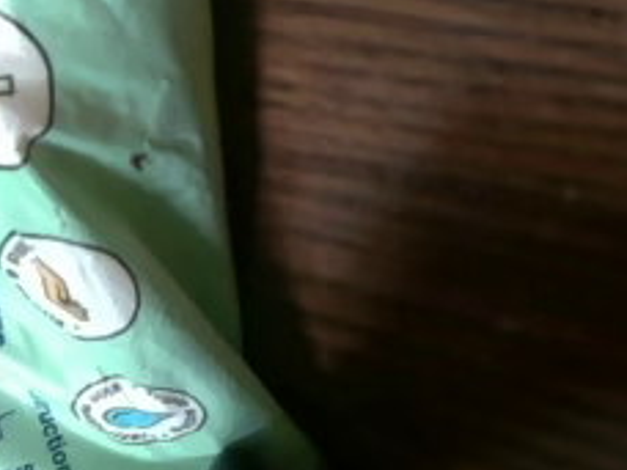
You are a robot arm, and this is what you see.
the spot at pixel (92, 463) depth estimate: 0.09 m
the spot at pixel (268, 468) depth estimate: 0.09 m
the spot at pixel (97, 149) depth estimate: 0.08 m
